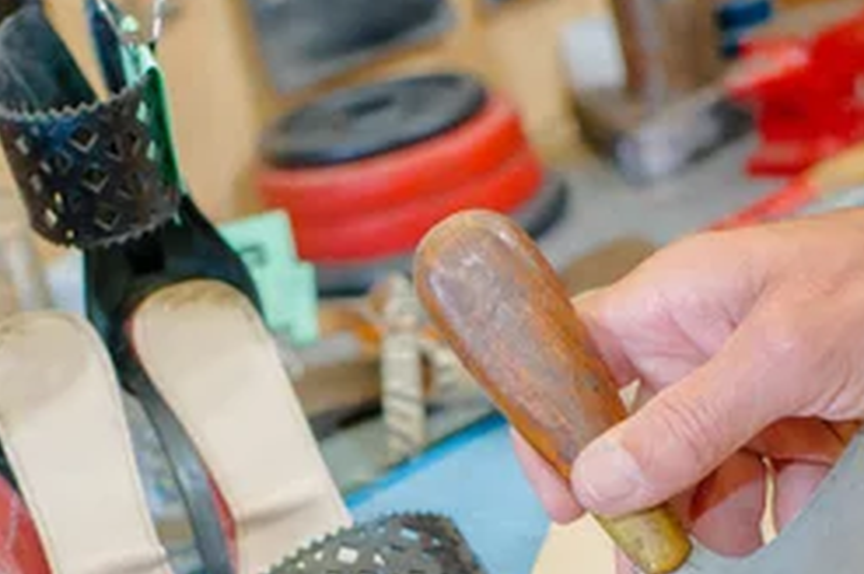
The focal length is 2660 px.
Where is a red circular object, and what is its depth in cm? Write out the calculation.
Location: (397, 169)
Edge pixels: (267, 204), (522, 134)
Apparent span = √((522 − 267)² + (204 − 134)²) = 264 px
Real span ≈ 11.2 cm
Distance from the camera = focal length × real span ÷ apparent span = 2660 × 11.2 ÷ 264 = 112.8 cm
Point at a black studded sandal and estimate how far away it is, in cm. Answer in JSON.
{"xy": [232, 397], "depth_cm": 88.7}
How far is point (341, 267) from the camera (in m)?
1.125
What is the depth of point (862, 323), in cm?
70.2
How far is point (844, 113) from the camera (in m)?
1.154
